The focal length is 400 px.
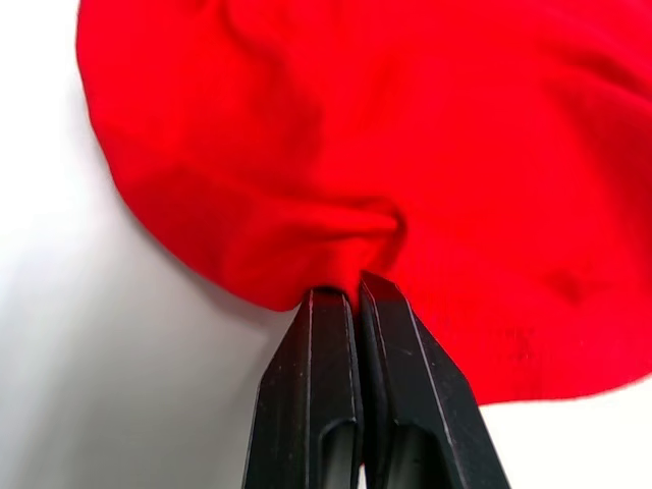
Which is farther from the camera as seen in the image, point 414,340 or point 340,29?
point 340,29

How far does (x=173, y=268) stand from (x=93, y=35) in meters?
0.082

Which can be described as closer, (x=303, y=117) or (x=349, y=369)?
(x=349, y=369)

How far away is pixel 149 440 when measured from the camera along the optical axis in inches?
3.62

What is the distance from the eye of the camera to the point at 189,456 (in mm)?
91

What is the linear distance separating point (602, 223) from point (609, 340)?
1.57 inches

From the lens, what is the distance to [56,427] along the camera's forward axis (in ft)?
0.301

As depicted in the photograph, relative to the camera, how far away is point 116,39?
0.127 m

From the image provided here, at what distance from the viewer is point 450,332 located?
0.325 ft

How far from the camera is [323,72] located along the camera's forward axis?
0.131m

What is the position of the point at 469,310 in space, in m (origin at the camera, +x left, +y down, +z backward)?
(-0.037, 0.017, -0.102)

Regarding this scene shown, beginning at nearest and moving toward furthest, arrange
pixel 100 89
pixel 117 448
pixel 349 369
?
1. pixel 349 369
2. pixel 117 448
3. pixel 100 89

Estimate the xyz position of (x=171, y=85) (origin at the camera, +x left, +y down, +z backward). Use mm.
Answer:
(49, -50, -127)

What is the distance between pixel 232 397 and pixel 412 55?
124mm

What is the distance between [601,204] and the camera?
0.129 m

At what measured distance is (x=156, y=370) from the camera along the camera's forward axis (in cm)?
9.8

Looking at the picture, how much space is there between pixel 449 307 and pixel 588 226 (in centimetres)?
6.0

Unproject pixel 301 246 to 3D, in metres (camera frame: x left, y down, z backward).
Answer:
(0.006, 0.001, -0.102)

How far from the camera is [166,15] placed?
0.437 ft

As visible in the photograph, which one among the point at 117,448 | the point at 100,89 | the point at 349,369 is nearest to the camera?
the point at 349,369

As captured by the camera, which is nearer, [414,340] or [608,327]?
[414,340]

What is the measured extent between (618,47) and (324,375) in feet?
0.561

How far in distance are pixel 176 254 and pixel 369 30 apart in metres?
0.102
